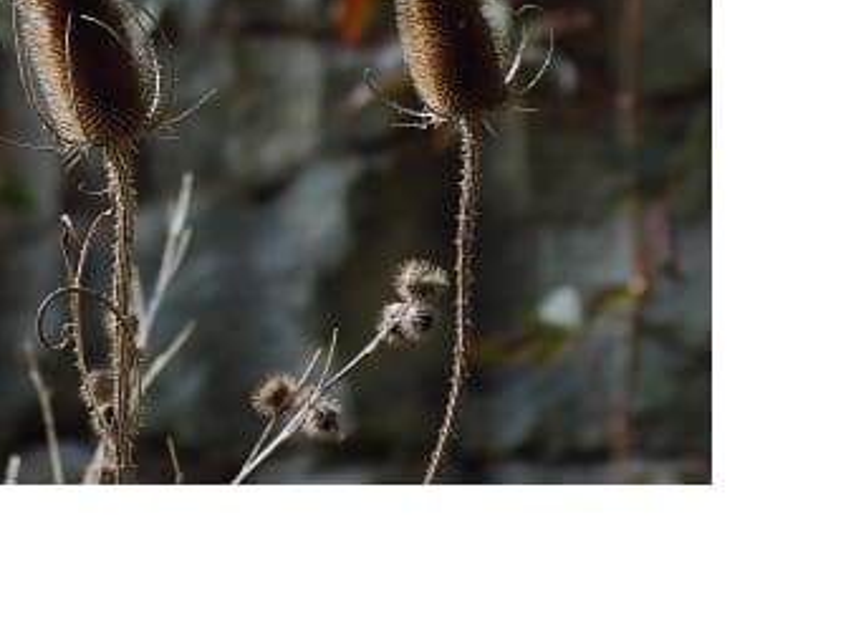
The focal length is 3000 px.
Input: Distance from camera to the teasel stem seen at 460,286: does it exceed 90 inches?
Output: No
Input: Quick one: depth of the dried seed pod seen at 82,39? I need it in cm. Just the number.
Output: 88.0
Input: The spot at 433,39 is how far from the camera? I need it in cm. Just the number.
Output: 88.5
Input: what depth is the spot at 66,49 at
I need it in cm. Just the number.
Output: 87.8
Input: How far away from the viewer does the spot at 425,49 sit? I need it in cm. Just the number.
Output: 88.3
